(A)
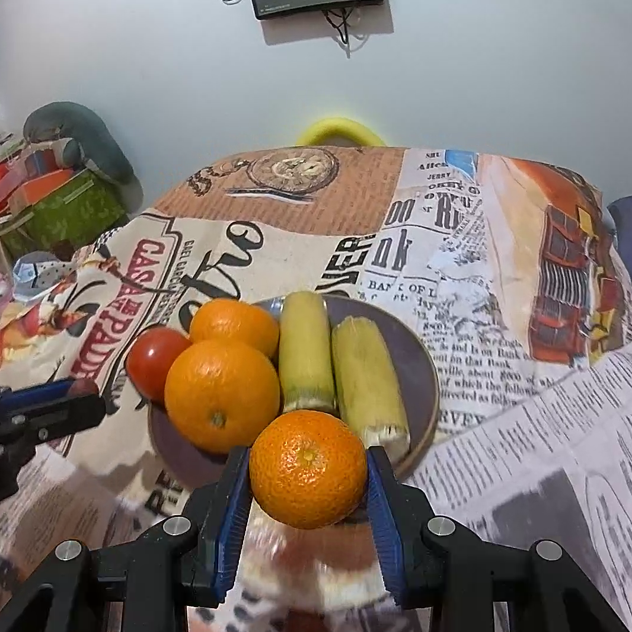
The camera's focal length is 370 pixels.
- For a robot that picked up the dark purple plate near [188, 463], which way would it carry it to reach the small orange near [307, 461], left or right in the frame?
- right
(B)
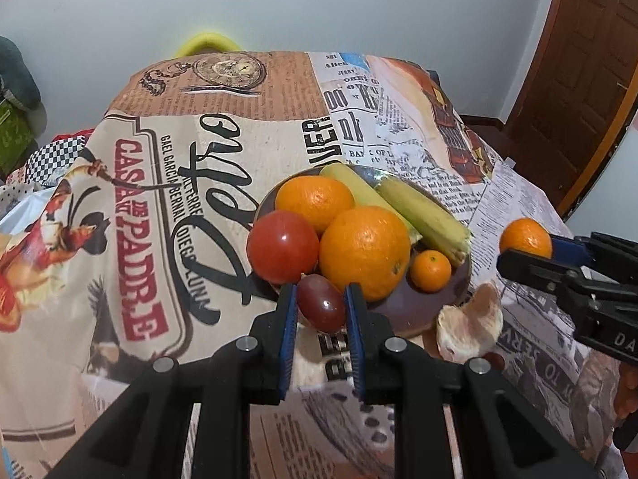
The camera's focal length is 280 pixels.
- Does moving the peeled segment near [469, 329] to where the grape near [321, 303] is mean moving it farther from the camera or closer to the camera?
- closer
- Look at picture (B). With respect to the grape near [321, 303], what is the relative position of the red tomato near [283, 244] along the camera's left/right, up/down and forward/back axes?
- 0.023 m to the left, 0.021 m up, 0.050 m forward
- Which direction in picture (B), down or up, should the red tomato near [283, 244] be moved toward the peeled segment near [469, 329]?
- down
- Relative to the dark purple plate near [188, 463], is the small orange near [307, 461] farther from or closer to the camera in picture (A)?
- closer
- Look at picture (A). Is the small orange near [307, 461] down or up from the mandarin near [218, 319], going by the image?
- down
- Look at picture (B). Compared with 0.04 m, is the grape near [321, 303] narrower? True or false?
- true
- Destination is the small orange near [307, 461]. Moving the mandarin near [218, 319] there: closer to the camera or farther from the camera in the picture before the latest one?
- closer
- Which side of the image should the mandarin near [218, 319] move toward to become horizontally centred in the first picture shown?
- right
